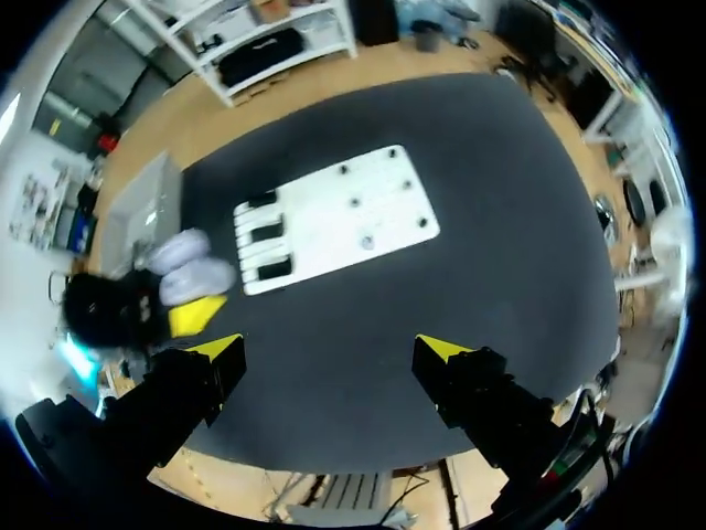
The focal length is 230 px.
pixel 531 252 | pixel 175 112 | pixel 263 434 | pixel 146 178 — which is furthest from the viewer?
pixel 175 112

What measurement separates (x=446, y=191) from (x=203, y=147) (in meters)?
1.945

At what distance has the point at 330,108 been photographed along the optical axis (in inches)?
15.26

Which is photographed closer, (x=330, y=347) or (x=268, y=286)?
(x=330, y=347)

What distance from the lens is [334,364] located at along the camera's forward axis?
0.991 ft

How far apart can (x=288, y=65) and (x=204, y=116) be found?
0.934m

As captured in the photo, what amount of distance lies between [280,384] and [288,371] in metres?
0.029

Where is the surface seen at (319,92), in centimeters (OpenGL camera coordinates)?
(-13.8, 119.0, -136.8)

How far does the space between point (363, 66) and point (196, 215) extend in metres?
1.729

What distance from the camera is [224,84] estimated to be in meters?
1.381

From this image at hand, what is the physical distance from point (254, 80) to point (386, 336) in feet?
6.804

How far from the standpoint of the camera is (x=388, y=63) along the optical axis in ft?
4.260

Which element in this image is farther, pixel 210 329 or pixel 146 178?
pixel 146 178

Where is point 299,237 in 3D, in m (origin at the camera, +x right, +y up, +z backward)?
(-0.058, 0.029, -0.341)

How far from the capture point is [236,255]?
370 mm

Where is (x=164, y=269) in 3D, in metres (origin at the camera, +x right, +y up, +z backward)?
(-0.119, -0.008, -0.128)

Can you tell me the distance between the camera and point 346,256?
12.62 inches

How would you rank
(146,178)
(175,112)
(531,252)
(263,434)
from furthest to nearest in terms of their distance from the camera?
(175,112) > (146,178) > (263,434) > (531,252)

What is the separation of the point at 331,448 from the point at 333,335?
0.196 meters

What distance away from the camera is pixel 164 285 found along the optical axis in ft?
0.434

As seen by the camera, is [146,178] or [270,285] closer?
[270,285]

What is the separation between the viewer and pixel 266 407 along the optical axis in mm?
310

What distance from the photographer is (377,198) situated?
0.325 m
